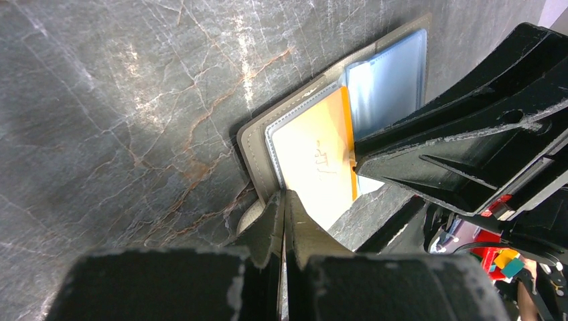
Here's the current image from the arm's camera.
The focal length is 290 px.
[request] What's the length of the vector from the spot at pixel (362, 244) to the spot at pixel (102, 111)? Report lengths in centimeters. A rough figure will do.
[reply] The distance is about 25 centimetres.
[request] Depth of the spot at pixel (442, 79) from the viewer? Report lengths in centimeters. A rough figure will do.
[reply] 26 centimetres from the camera.
[request] Calculate the distance from the spot at pixel (427, 194) to the spot at pixel (442, 79). Report lengths in centimeters. A rough figure will do.
[reply] Roughly 14 centimetres.
[request] quick q: the spot at pixel (140, 92) farther from cam than the spot at pixel (414, 210)? (yes/no)
[reply] no
[request] From the camera, how far is the spot at pixel (427, 194)? Report lengths in centimeters. A rough figure will do.
[reply] That's 18 centimetres.
[request] Distance from the spot at pixel (216, 67) to the spot at pixel (140, 92)? Report lengths in centimeters. A rough figure will do.
[reply] Roughly 3 centimetres.
[request] Farther one, the spot at pixel (362, 244) or the spot at pixel (216, 67)?
[reply] The farther one is the spot at pixel (362, 244).
